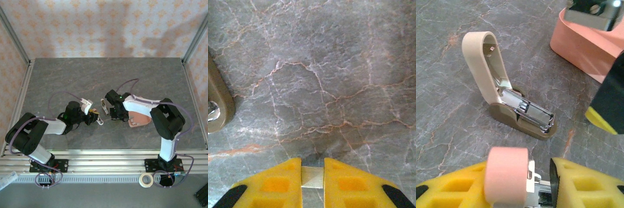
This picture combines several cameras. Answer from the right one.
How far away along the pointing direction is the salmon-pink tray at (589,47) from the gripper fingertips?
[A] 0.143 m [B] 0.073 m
[A]
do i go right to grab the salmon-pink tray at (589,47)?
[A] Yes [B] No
[A]
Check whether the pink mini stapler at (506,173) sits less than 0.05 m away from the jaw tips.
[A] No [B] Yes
[B]
